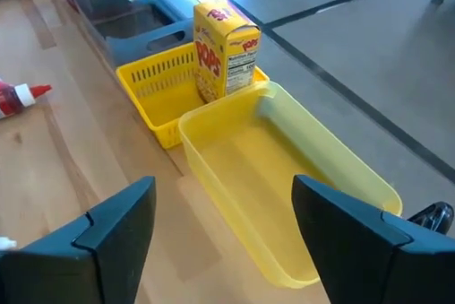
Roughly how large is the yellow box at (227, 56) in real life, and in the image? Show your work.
Physical size ≈ 9.7 cm
Endpoints: (227, 1), (227, 94)
Size in the image = 94 − 1 = 93 px
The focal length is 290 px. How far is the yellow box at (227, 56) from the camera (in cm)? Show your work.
Depth = focal length × physical size ÷ size in the image = 290 × 9.7 ÷ 93 = 30.2 cm
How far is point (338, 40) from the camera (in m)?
1.960
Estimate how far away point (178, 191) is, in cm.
31.5
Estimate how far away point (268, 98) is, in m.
0.339
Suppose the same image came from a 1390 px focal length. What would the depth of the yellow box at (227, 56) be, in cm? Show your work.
Depth = focal length × physical size ÷ size in the image = 1390 × 9.7 ÷ 93 = 145.0 cm
